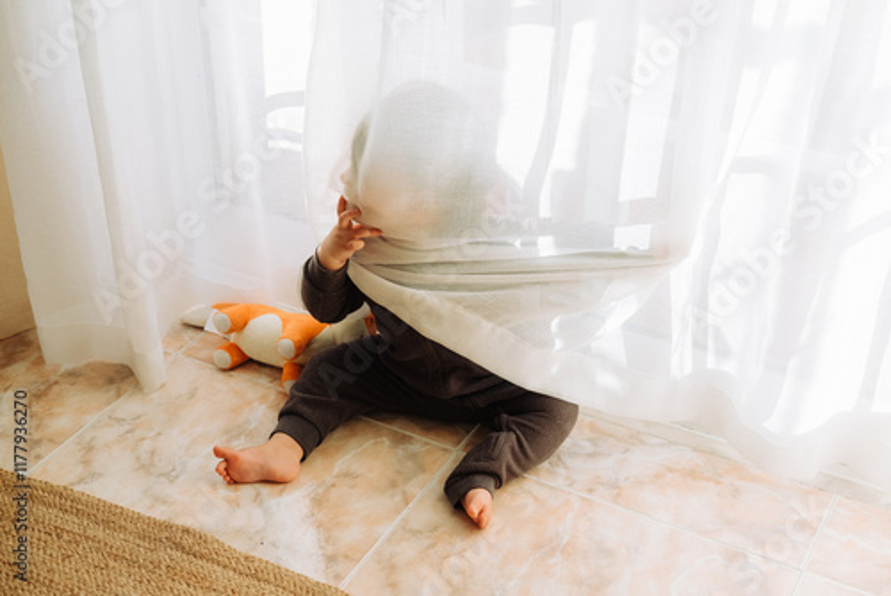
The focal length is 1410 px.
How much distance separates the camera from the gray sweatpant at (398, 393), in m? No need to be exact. 1.91 meters or so.
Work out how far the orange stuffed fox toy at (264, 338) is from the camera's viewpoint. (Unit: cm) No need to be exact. Approximately 200 centimeters.
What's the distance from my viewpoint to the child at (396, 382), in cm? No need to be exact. Around 191 centimeters.
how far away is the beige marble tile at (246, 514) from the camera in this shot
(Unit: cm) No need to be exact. Close to 175 centimeters.
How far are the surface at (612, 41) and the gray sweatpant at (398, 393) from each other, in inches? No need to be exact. About 23 inches apart.
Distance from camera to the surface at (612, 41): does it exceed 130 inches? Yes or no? No
